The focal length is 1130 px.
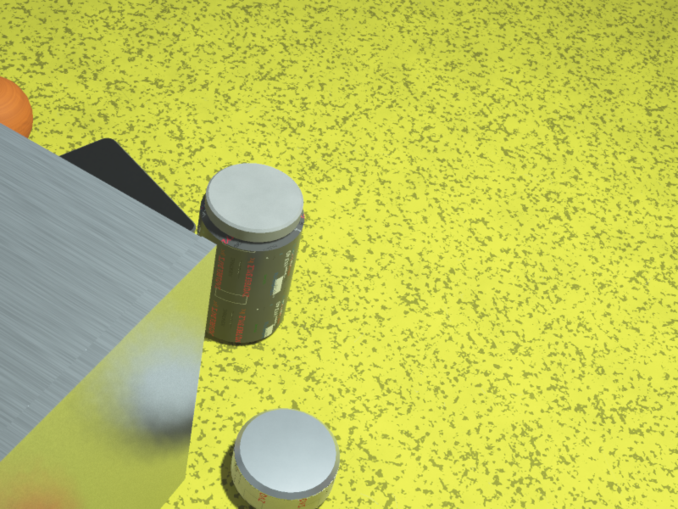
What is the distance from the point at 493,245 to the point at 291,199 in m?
0.292

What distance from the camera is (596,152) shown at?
50.07 inches

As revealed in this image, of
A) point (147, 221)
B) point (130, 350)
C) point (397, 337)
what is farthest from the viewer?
point (397, 337)

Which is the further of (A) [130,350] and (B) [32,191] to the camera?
(B) [32,191]

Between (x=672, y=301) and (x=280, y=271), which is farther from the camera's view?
(x=672, y=301)

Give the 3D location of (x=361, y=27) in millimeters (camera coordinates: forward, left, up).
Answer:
(1356, -27, 272)

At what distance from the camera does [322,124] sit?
48.18 inches

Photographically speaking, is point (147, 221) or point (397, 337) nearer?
point (147, 221)

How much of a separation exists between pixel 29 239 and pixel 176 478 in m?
0.277

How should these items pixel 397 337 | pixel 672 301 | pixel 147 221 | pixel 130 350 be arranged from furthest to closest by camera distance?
pixel 672 301 → pixel 397 337 → pixel 147 221 → pixel 130 350

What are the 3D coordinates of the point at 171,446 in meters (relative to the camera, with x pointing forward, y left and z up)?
(0.827, 0.123, -0.141)

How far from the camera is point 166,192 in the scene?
43.84 inches

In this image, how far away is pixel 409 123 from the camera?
1250 mm

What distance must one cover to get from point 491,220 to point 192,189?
0.308 meters

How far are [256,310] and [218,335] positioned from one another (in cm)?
4.9

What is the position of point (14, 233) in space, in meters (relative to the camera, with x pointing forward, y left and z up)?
(0.681, 0.195, 0.013)

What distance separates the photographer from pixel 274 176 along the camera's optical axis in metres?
0.943

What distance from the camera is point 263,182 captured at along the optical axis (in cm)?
93.6

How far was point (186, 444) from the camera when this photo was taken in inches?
33.71

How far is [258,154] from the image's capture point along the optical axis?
117.3 cm

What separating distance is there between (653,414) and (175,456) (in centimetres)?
44.9

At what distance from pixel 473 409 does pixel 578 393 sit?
0.106m

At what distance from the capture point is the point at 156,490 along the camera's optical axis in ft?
2.779
